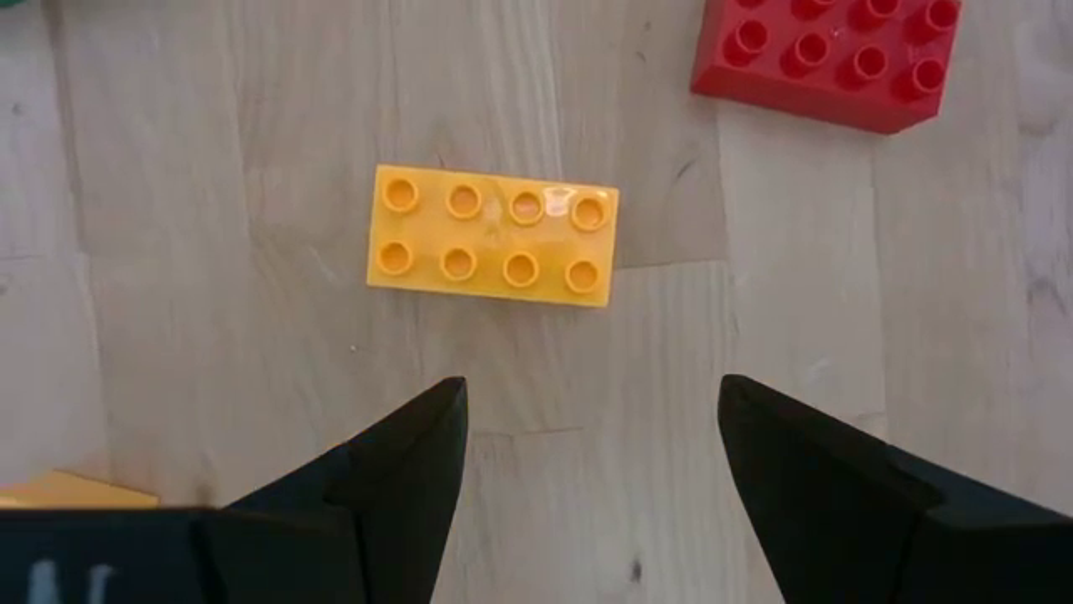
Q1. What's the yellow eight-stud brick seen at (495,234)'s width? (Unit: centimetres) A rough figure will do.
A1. 3

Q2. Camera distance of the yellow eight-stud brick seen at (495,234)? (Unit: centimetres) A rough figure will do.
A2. 14

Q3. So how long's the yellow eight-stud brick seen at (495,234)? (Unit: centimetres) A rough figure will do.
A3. 6

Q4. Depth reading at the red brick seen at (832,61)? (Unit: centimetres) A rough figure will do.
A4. 14

